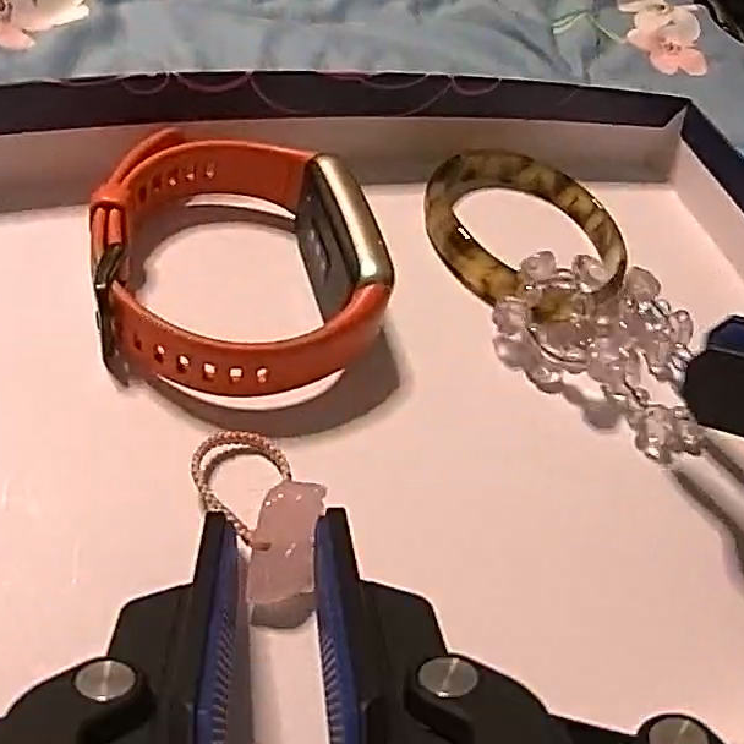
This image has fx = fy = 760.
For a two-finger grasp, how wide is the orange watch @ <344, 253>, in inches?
roughly 2.4 in
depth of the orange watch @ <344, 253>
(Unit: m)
roughly 0.157 m
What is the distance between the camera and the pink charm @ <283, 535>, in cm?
roughly 13.4 cm
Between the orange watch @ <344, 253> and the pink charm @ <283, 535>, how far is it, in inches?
roughly 2.3 in
